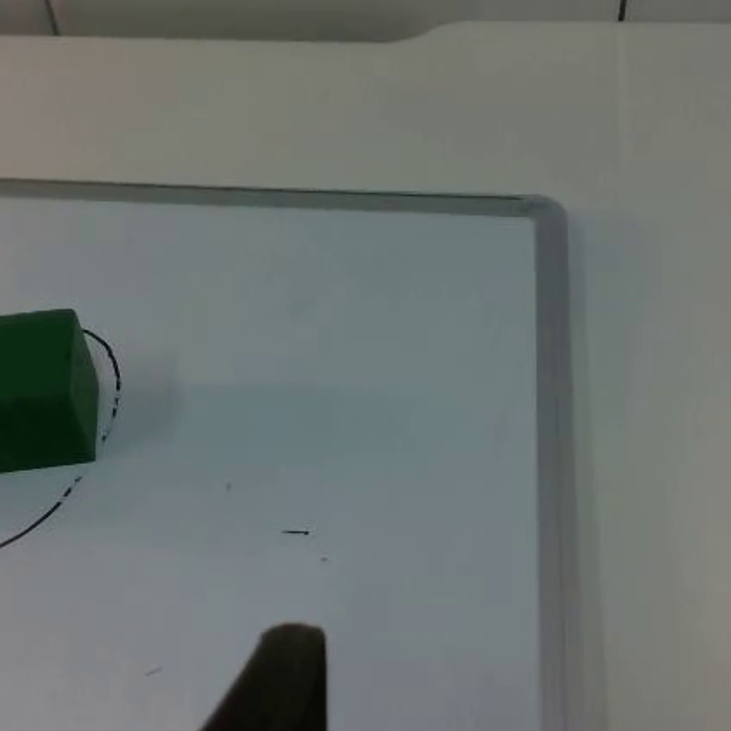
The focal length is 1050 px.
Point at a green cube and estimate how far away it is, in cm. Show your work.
Pixel: (23, 391)
Opposite edges: (15, 314), (31, 468)
Span in pixels = √((31 - 15)² + (468 - 314)²) = 155 px
Real span ≈ 6.7 cm
Depth = focal length × real span / span in pixels = 1050 × 6.7 / 155 = 45.4 cm
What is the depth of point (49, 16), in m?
0.753
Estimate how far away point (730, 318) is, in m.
0.523
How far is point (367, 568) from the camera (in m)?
0.433
